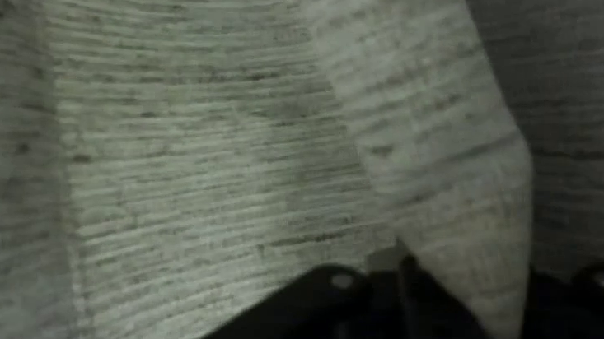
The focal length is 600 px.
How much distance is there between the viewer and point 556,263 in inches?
5.84

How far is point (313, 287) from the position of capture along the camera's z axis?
0.385 feet

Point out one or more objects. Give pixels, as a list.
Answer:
- curtain [411,85]

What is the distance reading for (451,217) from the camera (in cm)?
10.9

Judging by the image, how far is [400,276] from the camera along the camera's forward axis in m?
0.118

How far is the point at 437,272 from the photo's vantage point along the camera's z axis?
0.364 feet

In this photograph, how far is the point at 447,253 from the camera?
0.362 feet

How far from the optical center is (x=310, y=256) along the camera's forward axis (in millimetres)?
181
